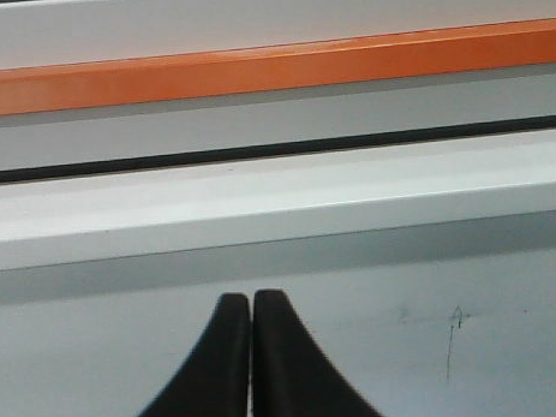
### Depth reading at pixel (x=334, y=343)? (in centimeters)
Roughly 38.4 centimetres.

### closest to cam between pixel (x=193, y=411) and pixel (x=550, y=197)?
Pixel (x=193, y=411).

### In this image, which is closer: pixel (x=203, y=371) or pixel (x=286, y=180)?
Pixel (x=203, y=371).

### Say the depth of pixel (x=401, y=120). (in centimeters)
Roughly 37.4 centimetres.

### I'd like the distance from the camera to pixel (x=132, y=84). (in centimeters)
Roughly 32.3 centimetres.

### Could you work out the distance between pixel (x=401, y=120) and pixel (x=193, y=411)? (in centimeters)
Roughly 32.2 centimetres.

